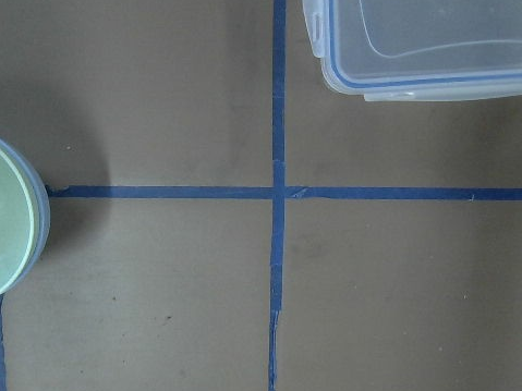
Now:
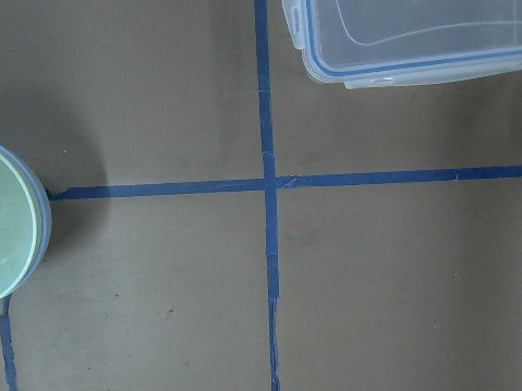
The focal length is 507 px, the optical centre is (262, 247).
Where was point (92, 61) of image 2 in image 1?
[101, 55]
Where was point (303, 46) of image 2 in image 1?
[323, 54]
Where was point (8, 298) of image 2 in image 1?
[1, 297]
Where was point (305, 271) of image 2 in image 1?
[310, 285]
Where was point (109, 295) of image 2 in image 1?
[106, 298]
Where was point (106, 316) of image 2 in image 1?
[101, 319]
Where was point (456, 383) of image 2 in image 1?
out of view
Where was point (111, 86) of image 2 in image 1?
[120, 82]
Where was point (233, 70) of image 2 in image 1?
[247, 72]
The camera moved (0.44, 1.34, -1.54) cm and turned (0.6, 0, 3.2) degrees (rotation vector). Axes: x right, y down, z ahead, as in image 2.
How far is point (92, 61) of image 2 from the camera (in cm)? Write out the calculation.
In image 1: (101, 55)
Lens distortion: small
Corrected for the turn = (101, 55) rotated by (-0.6, 0, -3.2) degrees = (91, 70)
Disparity in y = 70 - 61 = 9 px, too small to triangulate
Depth ≈ 42.3 cm
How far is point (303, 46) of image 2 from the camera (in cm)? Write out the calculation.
In image 1: (323, 54)
Lens distortion: small
Corrected for the turn = (323, 54) rotated by (-0.6, 0, -3.2) degrees = (312, 57)
Disparity in y = 57 - 46 = 11 px
Pixels from centre = 57 - 247 = -190 px
Depth = (focal length × move down - pixels from centre × move ahead) / disparity = (507 × 1.34 - (-190) × (-1.54)) / 11 = (679.38 - 292.6) / 11 = 386.78 / 11 = 35.2 cm
